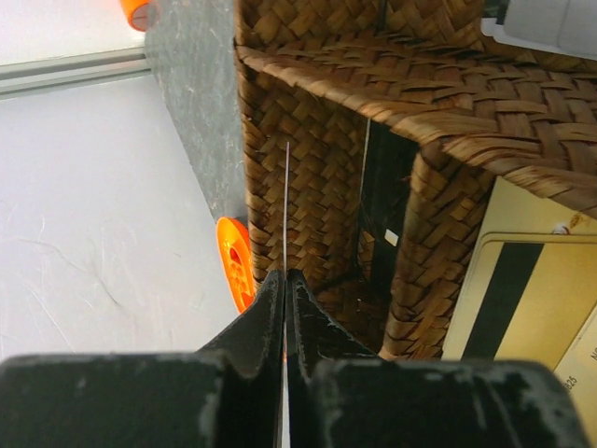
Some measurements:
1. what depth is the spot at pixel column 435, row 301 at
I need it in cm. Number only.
13.1
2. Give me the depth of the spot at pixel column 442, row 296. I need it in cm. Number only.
13.3
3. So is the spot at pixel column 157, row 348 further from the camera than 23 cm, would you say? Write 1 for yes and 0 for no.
1
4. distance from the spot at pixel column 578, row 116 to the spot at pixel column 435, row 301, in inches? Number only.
2.6
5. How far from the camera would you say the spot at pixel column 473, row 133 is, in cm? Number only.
8.5
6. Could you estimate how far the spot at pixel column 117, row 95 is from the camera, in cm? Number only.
57.7
